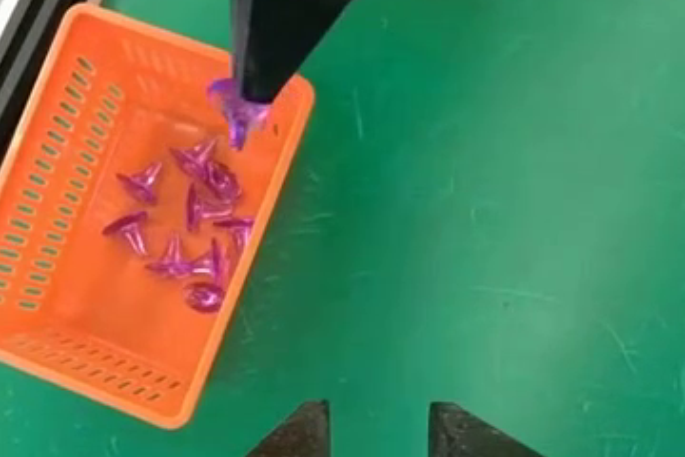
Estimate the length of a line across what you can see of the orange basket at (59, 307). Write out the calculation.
Real size ≈ 15.1 cm
Edge pixels: (58, 383), (194, 42)
Size in the image = √((194 - 58)² + (383 - 42)²) = 367 px
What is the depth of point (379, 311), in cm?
30.1
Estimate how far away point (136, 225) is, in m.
0.303
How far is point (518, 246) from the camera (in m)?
0.300
